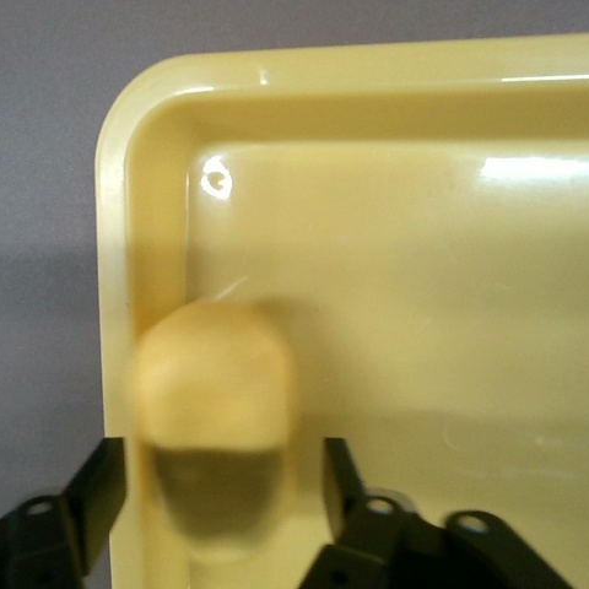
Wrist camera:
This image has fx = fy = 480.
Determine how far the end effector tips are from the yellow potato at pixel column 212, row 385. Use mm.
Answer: Approximately 33 millimetres
